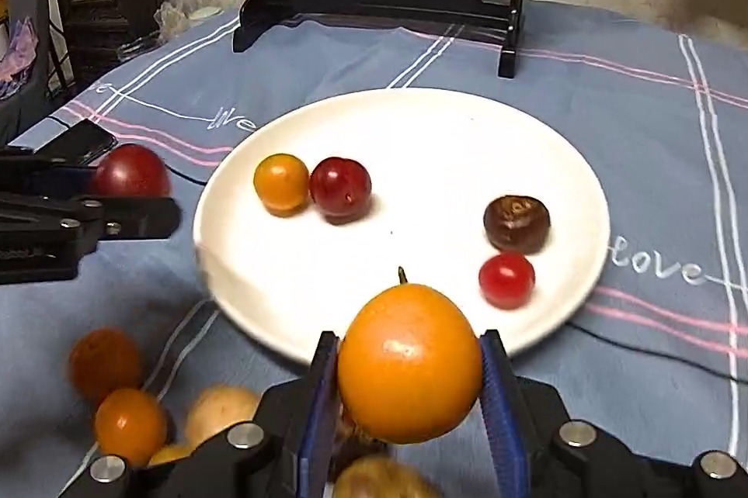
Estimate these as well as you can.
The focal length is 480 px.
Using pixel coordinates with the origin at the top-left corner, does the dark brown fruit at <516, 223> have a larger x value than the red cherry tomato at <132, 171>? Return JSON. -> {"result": "yes"}
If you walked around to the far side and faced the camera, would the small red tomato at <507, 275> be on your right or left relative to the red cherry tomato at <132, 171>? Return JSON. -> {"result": "left"}
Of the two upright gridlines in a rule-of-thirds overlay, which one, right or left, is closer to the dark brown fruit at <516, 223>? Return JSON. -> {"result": "right"}
